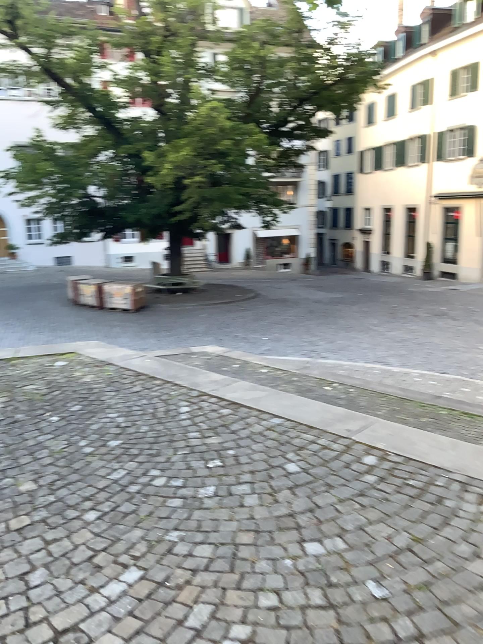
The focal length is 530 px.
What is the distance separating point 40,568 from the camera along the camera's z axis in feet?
6.46

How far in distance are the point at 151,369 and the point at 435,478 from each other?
2395 mm

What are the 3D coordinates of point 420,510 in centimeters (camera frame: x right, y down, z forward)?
(75, 82, 224)

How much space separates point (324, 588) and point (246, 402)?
5.65 ft

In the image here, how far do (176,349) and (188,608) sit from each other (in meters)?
3.26

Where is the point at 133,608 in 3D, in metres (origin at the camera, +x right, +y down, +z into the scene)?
(-0.35, 0.95, 1.73)

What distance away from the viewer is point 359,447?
283 cm

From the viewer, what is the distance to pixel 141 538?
2121mm

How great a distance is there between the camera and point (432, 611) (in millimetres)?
1658

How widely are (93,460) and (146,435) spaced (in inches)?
14.6

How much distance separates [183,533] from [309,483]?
66cm

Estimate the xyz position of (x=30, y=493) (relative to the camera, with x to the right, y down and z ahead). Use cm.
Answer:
(-98, 83, 250)

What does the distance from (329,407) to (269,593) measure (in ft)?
5.57

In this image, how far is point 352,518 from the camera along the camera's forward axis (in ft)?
7.21

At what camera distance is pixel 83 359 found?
15.2 ft

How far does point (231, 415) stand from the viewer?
3.32m

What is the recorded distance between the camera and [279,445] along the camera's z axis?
2891 millimetres

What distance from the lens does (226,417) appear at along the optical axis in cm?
328
